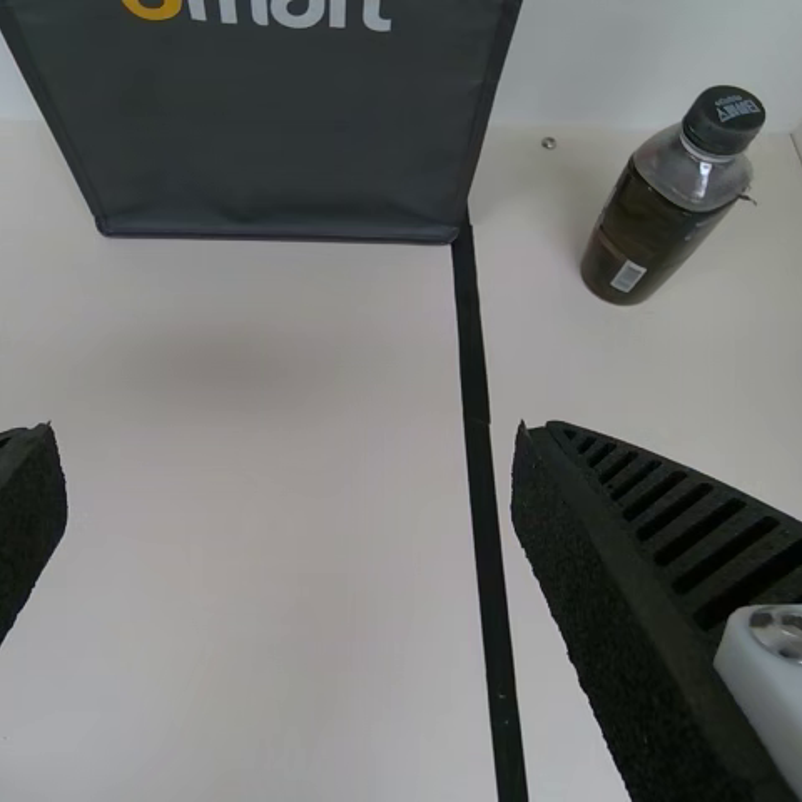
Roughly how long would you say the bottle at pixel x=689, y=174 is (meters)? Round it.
0.16 m

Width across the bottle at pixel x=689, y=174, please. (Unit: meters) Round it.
0.07 m

